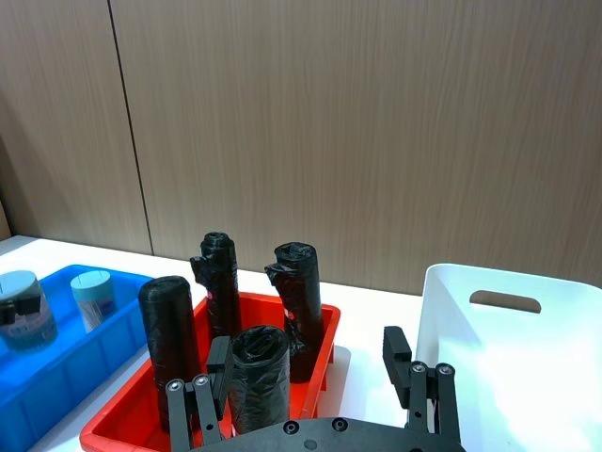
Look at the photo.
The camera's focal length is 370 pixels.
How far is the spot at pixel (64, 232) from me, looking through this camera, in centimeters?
80.8cm
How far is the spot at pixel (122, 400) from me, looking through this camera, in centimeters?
32.6cm
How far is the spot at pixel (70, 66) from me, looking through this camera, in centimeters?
64.9cm
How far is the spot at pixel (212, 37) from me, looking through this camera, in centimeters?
56.4cm
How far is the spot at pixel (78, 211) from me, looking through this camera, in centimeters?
77.3cm
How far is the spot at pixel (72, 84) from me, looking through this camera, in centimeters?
66.2cm
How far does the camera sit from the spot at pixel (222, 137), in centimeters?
61.8cm
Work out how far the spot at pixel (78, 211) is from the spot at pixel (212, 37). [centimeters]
46.9cm
